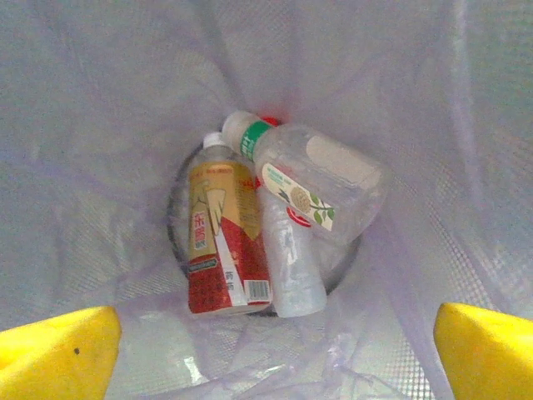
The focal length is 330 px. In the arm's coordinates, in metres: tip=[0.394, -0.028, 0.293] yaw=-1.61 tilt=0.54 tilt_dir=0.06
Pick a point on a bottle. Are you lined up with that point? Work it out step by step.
Bottle: at (336, 185)
Spot straight below the gripper: (288, 258)
Offset right in the picture ≈ 0.039 m
Offset up in the picture ≈ 0.062 m
Picture right, in the arm's axes = (cos(yaw), sin(yaw)) = (cos(-1.61), sin(-1.61)) = (-0.039, -0.999)
Picture up, in the arm's axes = (-sin(yaw), cos(yaw)) = (0.999, -0.039)
Move = offset right * picture right + offset up * picture up = 0.039 * (-0.039, -0.999) + 0.062 * (0.999, -0.039) = (0.060, -0.041) m
New position = tip + move = (0.394, -0.028) + (0.060, -0.041) = (0.454, -0.069) m
Length of the move = sqrt(0.060^2 + (-0.041)^2) = 0.073 m
Lined up (within 0.02 m)? 0.073 >= 0.02, so no
